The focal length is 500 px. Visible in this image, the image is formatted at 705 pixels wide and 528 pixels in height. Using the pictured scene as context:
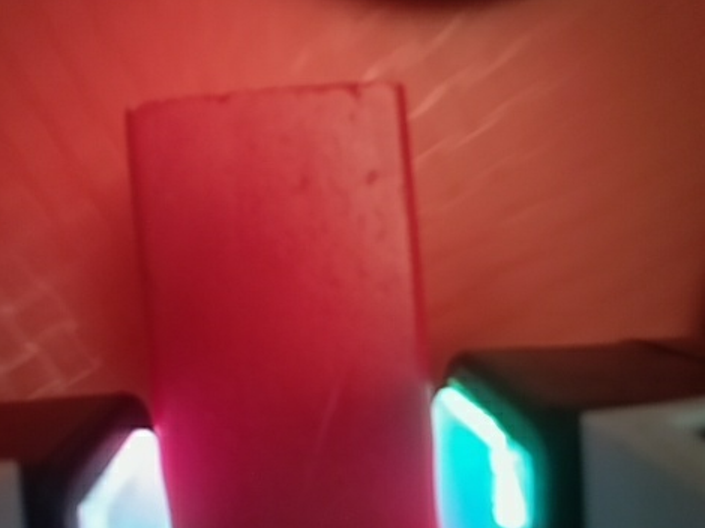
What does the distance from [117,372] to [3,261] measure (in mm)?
30

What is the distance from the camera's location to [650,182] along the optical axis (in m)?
0.104

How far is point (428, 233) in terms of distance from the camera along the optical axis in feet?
0.317

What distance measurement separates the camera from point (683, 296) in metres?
0.108

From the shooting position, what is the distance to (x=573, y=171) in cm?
10.0

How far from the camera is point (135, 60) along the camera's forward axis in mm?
84

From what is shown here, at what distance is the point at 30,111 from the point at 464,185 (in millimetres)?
82

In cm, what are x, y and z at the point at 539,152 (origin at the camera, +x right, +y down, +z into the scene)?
(3.6, -2.2, 9.9)

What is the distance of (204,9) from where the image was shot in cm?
8.5

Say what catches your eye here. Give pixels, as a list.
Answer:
- red block (276,275)

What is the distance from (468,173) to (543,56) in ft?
0.089

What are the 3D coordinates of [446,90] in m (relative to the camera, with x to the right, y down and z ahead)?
(0.018, -0.033, 0.094)

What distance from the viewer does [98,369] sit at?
0.088 metres

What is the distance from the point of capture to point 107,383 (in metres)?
0.088

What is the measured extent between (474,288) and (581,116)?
4.0 cm
